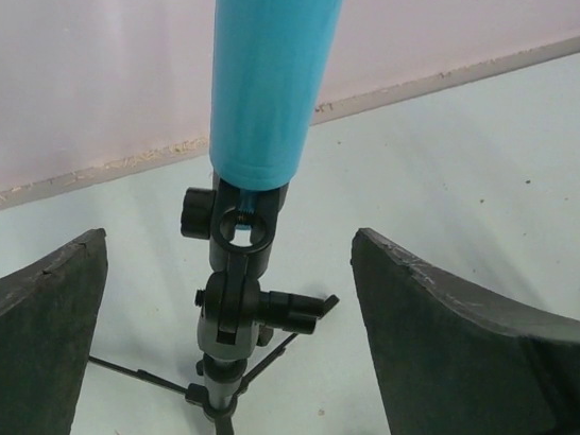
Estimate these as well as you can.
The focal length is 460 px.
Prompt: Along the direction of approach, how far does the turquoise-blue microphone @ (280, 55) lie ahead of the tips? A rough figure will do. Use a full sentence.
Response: The along-axis distance from the fingertips to the turquoise-blue microphone @ (280, 55) works out to 14 mm.

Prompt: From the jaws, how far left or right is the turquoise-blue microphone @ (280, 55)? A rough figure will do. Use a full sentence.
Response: Lining my fingers up with the turquoise-blue microphone @ (280, 55) takes a sideways move of 13 mm right.

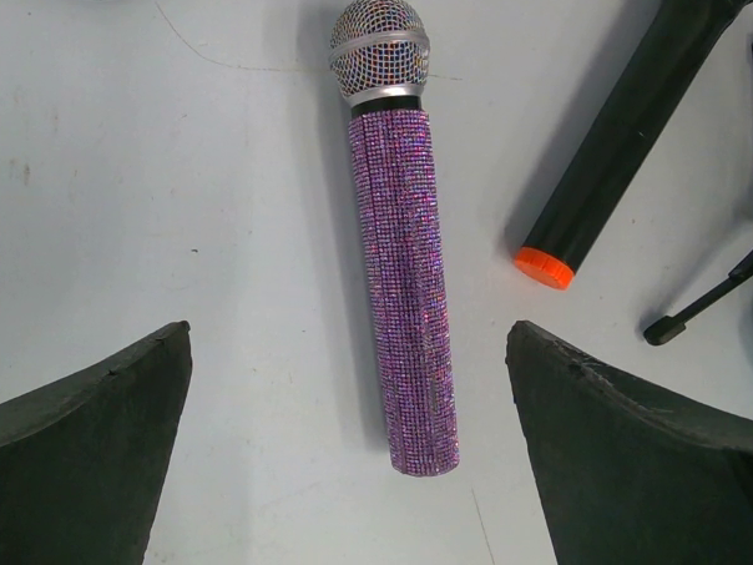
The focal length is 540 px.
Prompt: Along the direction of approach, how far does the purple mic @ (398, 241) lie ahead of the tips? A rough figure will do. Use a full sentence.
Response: The along-axis distance from the fingertips to the purple mic @ (398, 241) works out to 95 mm.

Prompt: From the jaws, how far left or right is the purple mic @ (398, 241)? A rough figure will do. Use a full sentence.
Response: Lining my fingers up with the purple mic @ (398, 241) takes a sideways move of 23 mm right.

